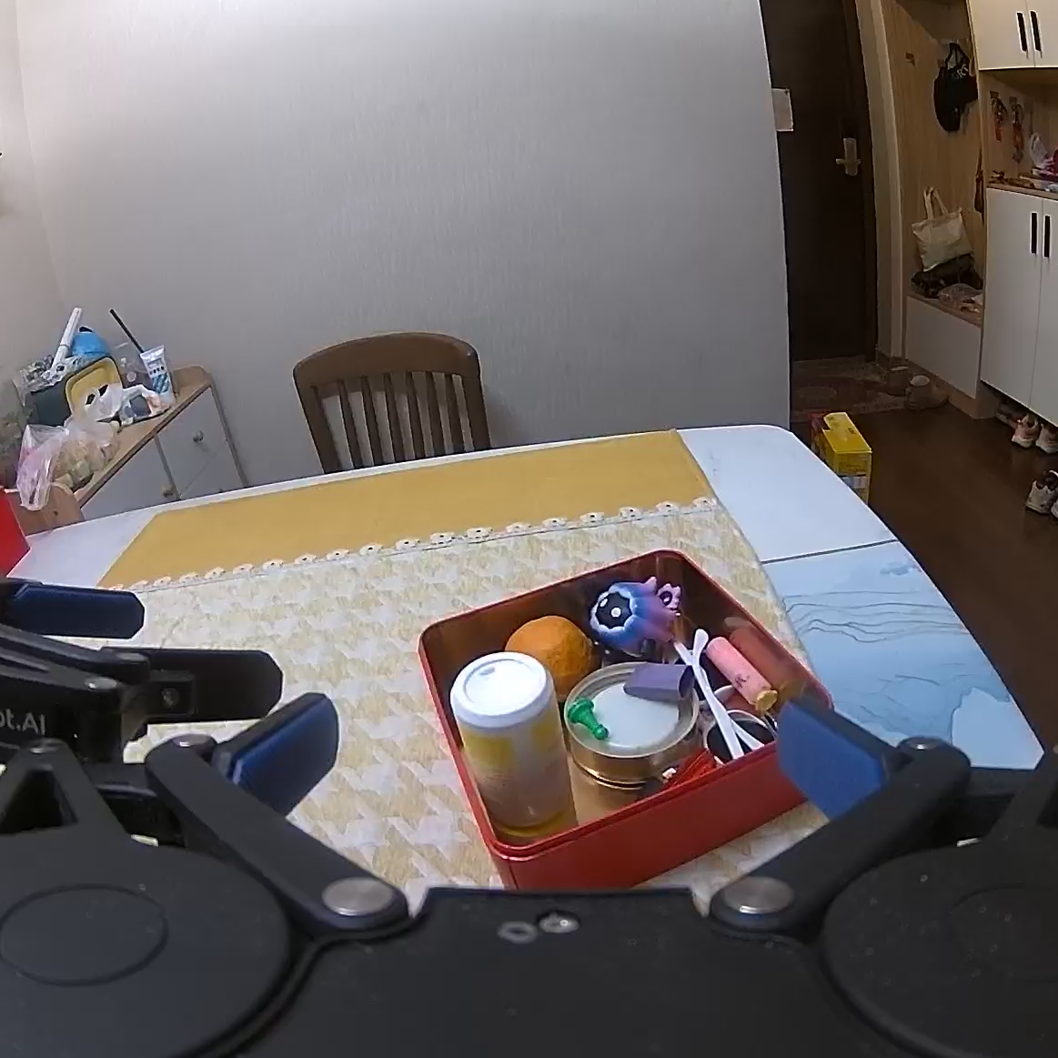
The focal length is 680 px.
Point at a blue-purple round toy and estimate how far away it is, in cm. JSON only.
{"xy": [632, 614], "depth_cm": 40.9}
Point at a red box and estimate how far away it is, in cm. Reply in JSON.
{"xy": [678, 823], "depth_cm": 29.4}
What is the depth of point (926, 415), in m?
2.486
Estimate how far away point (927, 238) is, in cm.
251.6
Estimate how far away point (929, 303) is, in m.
2.546
